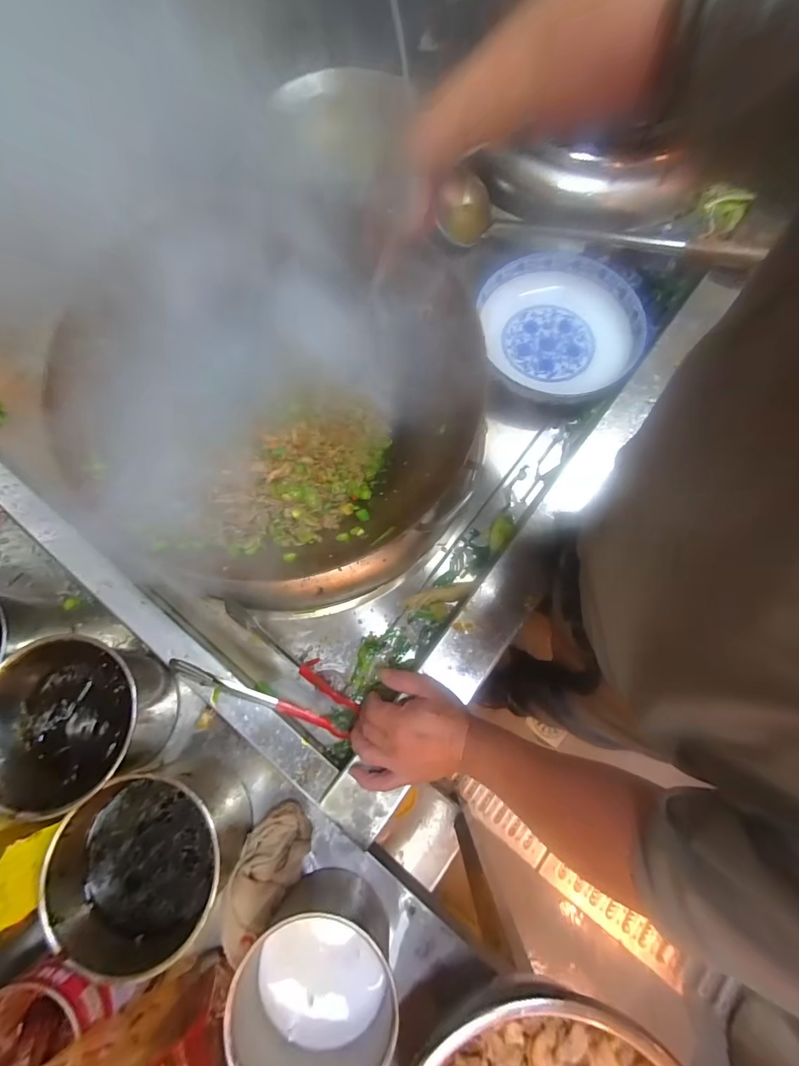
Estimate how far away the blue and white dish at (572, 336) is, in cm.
62.3
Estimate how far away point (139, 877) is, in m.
0.355
